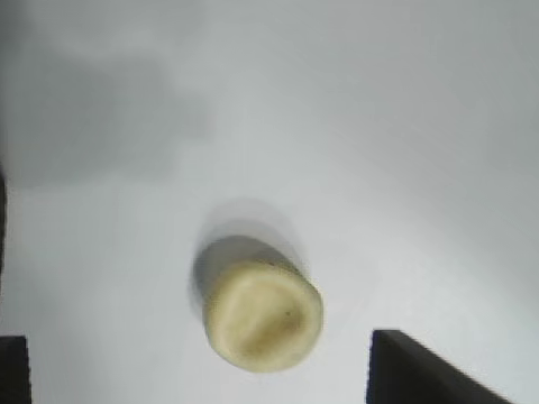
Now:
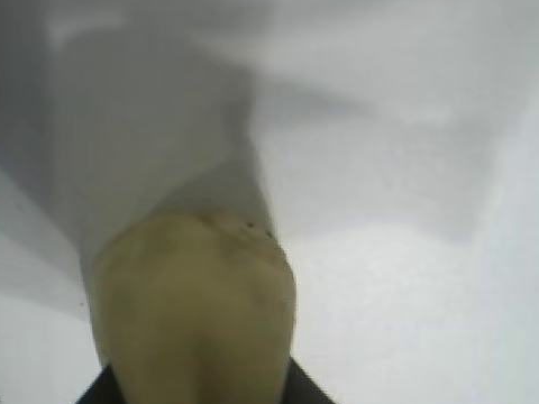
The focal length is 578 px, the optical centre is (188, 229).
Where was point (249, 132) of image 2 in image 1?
[292, 220]
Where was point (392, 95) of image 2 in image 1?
[345, 210]
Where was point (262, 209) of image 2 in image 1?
[294, 254]
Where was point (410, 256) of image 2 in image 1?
[356, 282]
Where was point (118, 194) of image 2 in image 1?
[235, 243]
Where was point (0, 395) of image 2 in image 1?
[152, 354]
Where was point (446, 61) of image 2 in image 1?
[364, 199]
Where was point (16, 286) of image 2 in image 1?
[179, 286]
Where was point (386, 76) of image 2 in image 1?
[343, 203]
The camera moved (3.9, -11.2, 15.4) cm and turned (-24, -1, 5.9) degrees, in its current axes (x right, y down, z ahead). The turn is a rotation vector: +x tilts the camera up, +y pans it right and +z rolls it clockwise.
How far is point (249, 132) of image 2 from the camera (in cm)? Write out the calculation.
Same point in image 1: (292, 220)
Lens distortion: small
With the camera's turn undone = (292, 220) rotated by (24, 1, -5.9) degrees = (299, -52)
Disparity in y = -52 - 132 = -184 px
Pixels from centre = -52 - 229 = -281 px
Depth = (focal length · move down - pixels from centre · move ahead) / disparity = (578 · (-11.2) - (-281) · 15.4) / (-184) = (-6473.6 - (-4327.4)) / (-184) = -2146.2 / (-184) = 11.7 cm
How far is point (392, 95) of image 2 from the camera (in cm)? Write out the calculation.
Same point in image 1: (345, 210)
Lens distortion: small
With the camera's turn undone = (345, 210) rotated by (24, 1, -5.9) degrees = (358, -72)
Disparity in y = -72 - 95 = -167 px
Pixels from centre = -72 - 229 = -301 px
Depth = (focal length · move down - pixels from centre · move ahead) / disparity = (578 · (-11.2) - (-301) · 15.4) / (-167) = (-6473.6 - (-4635.4)) / (-167) = -1838.2 / (-167) = 11.0 cm
